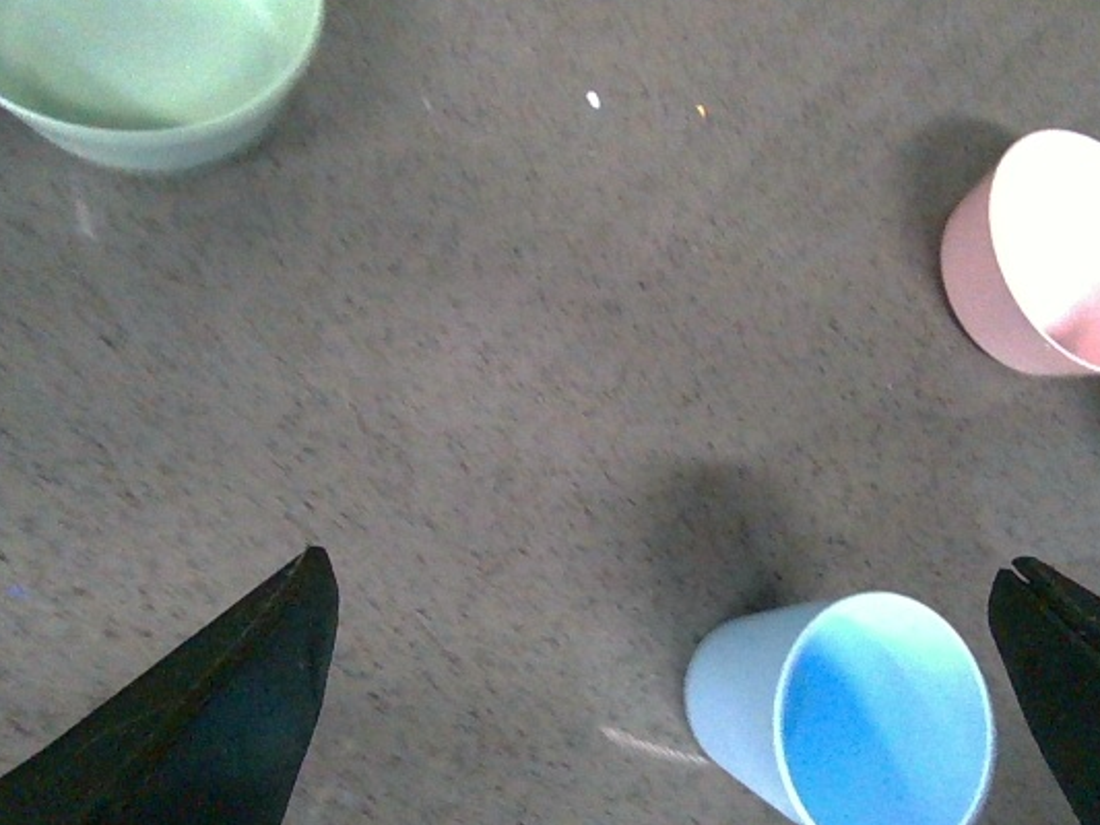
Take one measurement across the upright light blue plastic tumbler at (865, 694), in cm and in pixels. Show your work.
Physical span ≈ 7.5 cm
Edges: (779, 810), (930, 608)
Span in pixels = sqrt((930 - 779)^2 + (810 - 608)^2) = 252 px
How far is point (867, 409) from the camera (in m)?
0.362
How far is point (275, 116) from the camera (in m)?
0.294
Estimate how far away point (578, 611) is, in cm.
29.7
